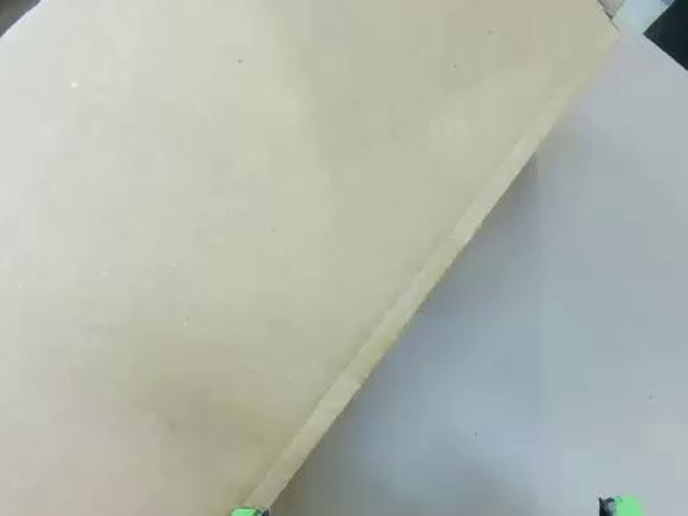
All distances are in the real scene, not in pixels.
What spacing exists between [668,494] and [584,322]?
0.266 ft

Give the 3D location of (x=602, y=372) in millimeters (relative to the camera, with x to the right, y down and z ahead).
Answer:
(104, 45, 233)

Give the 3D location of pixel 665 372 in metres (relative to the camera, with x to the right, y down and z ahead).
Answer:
(0.133, 0.045, 0.231)

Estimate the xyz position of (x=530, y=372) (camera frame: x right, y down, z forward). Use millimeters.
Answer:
(74, 44, 236)

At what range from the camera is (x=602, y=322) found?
0.24 m

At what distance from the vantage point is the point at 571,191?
254 millimetres

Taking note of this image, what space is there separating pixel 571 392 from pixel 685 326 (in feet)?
0.20

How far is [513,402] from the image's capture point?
233mm

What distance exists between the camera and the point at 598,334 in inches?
9.35

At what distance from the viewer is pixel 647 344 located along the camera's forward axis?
0.23 metres

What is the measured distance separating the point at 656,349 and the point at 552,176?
0.284 feet

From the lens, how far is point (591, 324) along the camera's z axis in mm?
239

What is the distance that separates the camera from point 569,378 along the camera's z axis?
23.4 cm

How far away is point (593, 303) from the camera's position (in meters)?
0.24

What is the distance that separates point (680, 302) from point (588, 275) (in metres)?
0.04

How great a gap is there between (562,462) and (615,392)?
0.04 metres

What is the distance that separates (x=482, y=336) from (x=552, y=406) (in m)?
0.04

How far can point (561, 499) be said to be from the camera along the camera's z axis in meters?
0.22
